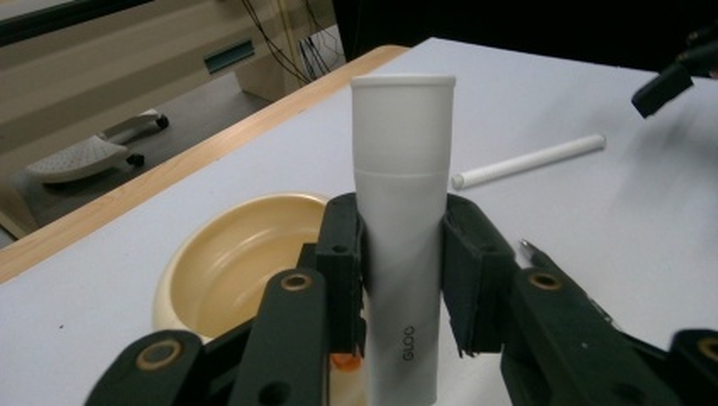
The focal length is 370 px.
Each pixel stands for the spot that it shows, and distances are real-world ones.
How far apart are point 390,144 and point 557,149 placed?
0.967ft

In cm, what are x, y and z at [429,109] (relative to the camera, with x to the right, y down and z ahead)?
(1.5, -2.0, 8.0)

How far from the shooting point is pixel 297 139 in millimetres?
417

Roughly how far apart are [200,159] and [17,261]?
0.203m

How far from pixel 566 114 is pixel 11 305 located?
0.532 m

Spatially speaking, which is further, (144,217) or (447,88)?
(144,217)

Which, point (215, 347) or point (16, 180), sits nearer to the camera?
point (215, 347)

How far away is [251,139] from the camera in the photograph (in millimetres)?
474

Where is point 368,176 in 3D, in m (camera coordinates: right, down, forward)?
(0.002, -0.006, 0.086)

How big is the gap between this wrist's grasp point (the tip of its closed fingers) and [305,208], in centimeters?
8.4

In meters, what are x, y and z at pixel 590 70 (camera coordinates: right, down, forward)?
(0.279, -0.162, 0.442)

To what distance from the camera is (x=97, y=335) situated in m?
0.260

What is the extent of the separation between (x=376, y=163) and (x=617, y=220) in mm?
262

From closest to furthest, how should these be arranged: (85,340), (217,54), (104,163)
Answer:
(85,340)
(217,54)
(104,163)

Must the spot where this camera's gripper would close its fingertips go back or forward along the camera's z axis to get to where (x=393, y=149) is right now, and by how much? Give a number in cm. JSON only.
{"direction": "back", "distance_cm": 3.2}

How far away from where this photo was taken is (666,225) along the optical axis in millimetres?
258

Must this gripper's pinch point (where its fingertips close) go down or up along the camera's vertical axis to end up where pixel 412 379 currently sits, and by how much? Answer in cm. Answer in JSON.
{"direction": "down", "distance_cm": 4.0}

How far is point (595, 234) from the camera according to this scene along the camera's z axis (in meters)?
0.262

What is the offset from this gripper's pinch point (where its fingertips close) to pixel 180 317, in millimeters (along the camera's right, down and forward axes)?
(-80, 37, 30)

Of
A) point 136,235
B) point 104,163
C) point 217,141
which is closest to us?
point 136,235

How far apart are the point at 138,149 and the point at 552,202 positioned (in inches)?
76.90

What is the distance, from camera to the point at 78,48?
1084 mm

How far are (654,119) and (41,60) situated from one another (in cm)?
141.3

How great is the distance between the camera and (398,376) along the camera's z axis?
9.7 cm

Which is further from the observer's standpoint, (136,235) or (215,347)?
(136,235)

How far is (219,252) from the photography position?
0.188 meters

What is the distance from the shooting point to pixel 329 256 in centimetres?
7.4
